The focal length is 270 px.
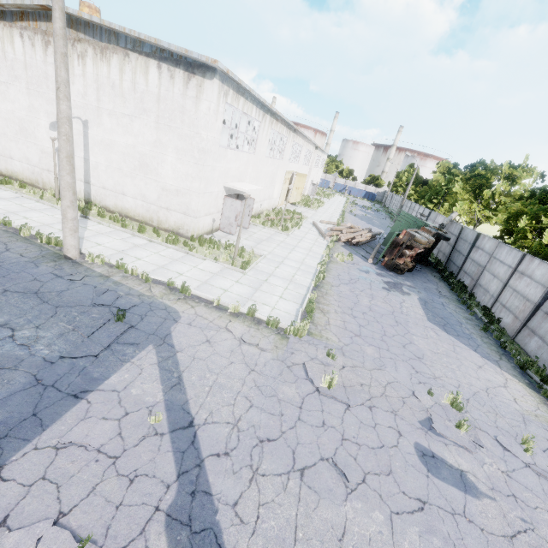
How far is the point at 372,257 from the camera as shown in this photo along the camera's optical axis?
1950 centimetres

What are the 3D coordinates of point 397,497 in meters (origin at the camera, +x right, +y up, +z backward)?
(2.34, -4.23, -5.17)

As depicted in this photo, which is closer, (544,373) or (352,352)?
(352,352)

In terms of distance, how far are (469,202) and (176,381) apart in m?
33.2

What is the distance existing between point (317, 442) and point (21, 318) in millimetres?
7797

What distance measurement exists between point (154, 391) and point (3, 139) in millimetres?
19792

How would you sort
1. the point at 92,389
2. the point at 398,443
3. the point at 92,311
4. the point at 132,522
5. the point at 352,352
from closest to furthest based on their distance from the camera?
the point at 132,522 → the point at 92,389 → the point at 398,443 → the point at 92,311 → the point at 352,352

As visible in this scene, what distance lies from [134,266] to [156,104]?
27.3ft

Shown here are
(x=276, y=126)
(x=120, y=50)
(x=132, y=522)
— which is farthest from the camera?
(x=276, y=126)

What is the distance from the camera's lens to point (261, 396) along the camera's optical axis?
6.57 meters

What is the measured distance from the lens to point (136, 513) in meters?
4.07

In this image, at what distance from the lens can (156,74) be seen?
12.6m

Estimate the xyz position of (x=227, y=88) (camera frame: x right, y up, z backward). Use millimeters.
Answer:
(-2251, 8943, -13219)

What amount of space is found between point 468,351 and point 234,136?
4365 cm

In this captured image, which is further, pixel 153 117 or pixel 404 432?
pixel 153 117

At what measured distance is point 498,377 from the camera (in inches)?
388

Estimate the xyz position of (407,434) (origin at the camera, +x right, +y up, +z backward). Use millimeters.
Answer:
(3191, -3848, -6566)

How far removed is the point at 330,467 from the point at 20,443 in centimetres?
545

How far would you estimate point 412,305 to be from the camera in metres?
14.1

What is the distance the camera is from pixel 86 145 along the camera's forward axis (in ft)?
48.5

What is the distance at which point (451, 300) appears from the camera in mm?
16188

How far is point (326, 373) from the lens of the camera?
7.82 metres
